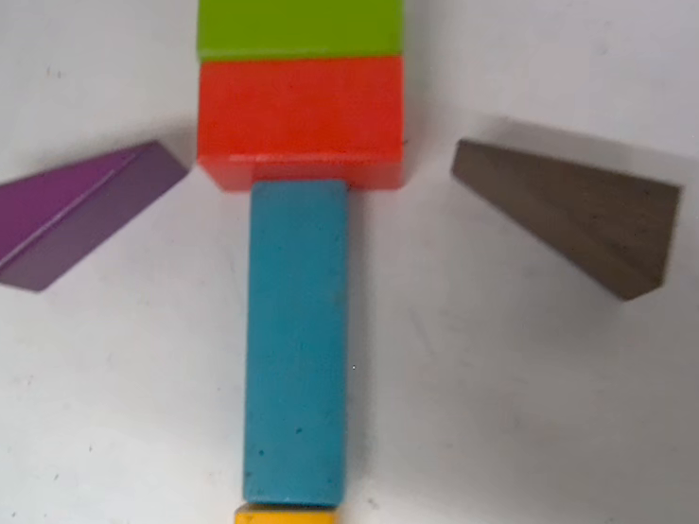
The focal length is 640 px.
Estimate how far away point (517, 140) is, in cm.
20.6
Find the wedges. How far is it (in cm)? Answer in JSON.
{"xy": [89, 218], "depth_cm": 19.8}
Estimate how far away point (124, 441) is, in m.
0.208
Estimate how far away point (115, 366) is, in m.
0.211
